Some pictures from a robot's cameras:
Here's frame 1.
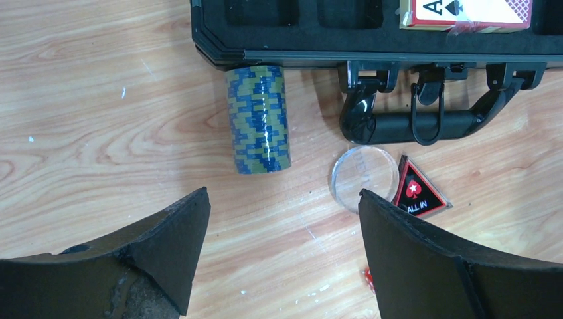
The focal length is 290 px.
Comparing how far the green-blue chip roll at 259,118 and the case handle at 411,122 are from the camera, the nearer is the green-blue chip roll.
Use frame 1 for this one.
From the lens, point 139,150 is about 199 mm away.
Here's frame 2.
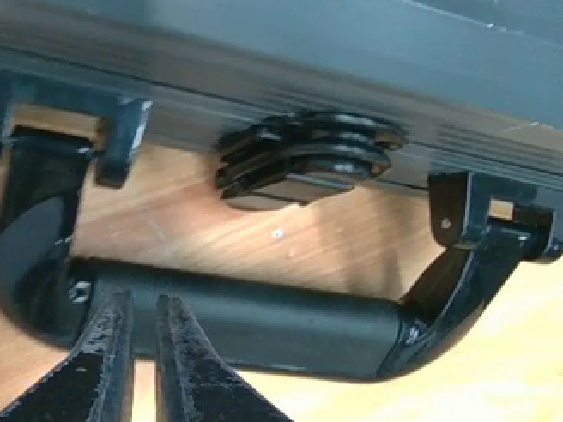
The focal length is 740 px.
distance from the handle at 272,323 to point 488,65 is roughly 87 mm
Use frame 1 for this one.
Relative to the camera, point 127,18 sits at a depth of 186 mm.
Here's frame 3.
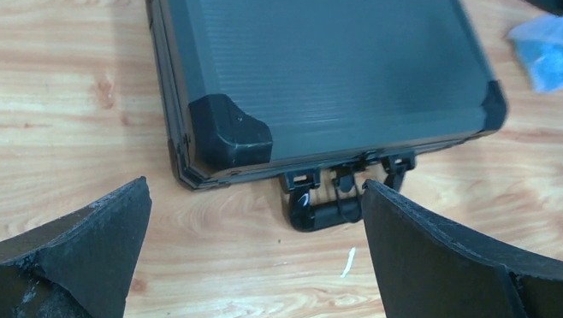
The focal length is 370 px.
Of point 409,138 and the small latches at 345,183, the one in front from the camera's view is point 409,138.
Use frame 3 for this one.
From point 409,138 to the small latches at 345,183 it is 82 mm.
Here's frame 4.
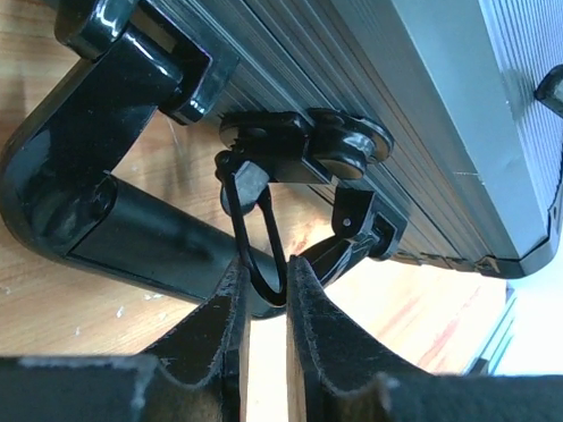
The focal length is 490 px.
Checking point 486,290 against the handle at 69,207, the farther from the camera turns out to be point 486,290.
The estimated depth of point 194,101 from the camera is 109 mm.
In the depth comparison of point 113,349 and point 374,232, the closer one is point 113,349.
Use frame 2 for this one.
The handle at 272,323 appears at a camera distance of 196 mm.
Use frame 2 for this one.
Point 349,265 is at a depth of 235 mm.
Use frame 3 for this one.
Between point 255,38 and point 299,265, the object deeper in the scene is point 299,265.
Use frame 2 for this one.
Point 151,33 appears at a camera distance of 119 mm.
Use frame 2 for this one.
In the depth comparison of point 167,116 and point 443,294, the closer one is point 167,116.
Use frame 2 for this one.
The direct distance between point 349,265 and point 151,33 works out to 131 mm.
